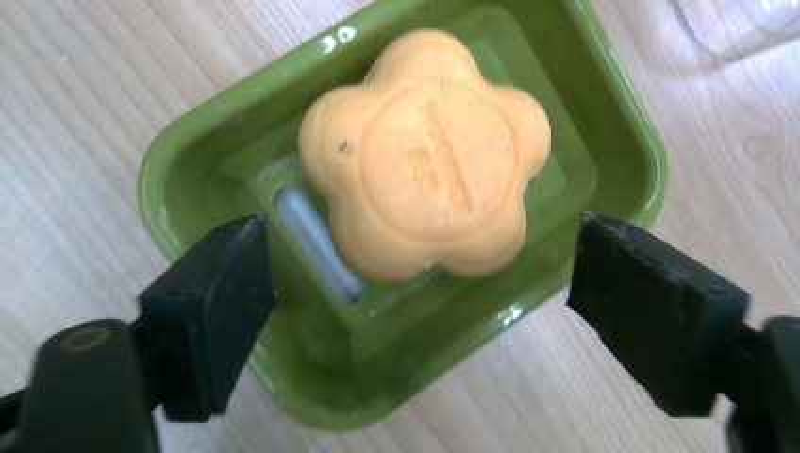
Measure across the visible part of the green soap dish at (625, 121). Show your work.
Physical size ≈ 8.7 cm
Edge pixels: (312, 37), (515, 321)
Apparent size = √((515 − 312)² + (321 − 37)²) = 349 px
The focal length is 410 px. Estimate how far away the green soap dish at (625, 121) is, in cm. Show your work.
Distance = focal length × physical size ÷ apparent size = 410 × 8.7 ÷ 349 = 10.2 cm
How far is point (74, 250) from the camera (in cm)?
12.8
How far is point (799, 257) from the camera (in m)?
0.17
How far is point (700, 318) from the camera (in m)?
0.06
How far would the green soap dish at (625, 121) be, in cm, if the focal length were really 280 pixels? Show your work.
Distance = focal length × physical size ÷ apparent size = 280 × 8.7 ÷ 349 = 7.0 cm
